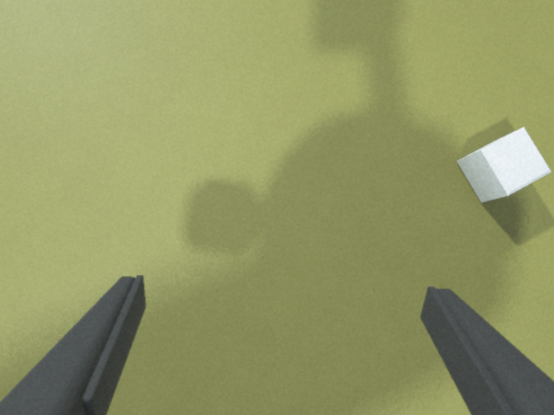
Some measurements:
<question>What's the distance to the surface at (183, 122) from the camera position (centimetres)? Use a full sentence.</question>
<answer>The range from the camera to the surface at (183, 122) is 18.6 centimetres.</answer>
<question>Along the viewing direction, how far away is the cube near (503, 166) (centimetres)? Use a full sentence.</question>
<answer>The cube near (503, 166) has a depth from the camera of 17.5 centimetres.</answer>
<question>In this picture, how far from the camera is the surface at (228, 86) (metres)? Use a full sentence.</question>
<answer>The surface at (228, 86) appears at a camera distance of 0.190 metres.</answer>
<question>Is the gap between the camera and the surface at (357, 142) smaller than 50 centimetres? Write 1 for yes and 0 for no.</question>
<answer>1</answer>
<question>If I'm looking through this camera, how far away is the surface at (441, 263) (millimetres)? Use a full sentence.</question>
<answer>Looking through the camera, the surface at (441, 263) is about 189 millimetres away.</answer>
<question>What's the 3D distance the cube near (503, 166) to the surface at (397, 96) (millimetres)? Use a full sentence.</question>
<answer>The vector from the cube near (503, 166) to the surface at (397, 96) has a length of 53 millimetres.</answer>
